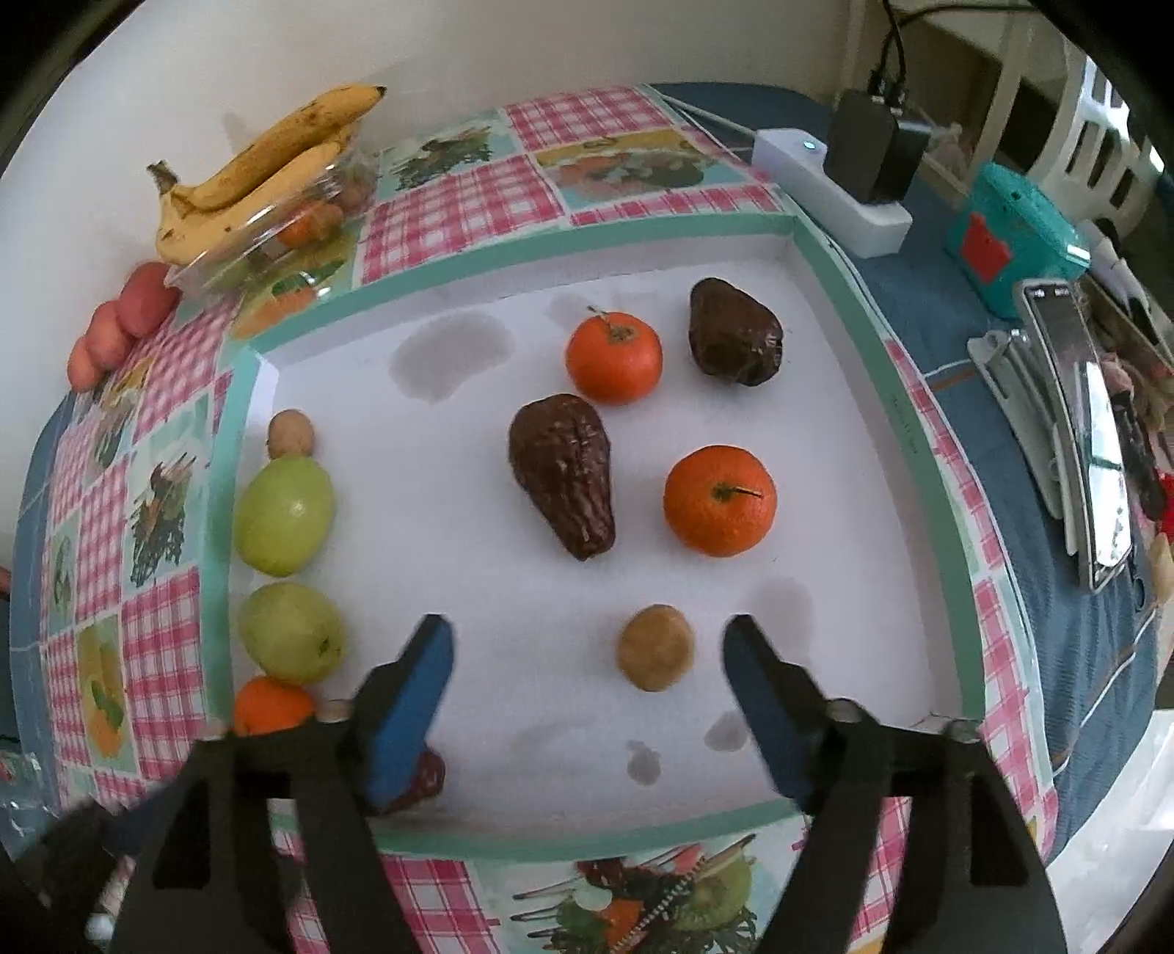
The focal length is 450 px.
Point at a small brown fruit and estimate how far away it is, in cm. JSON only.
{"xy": [655, 646], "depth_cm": 13.1}
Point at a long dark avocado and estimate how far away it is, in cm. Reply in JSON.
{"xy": [566, 474], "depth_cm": 14.3}
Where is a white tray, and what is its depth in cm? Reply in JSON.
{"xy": [456, 529], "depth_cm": 16.8}
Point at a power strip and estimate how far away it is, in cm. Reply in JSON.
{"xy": [830, 188], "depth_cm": 18.9}
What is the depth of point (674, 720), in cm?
14.0
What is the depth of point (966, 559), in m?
0.119
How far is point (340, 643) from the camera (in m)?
0.141
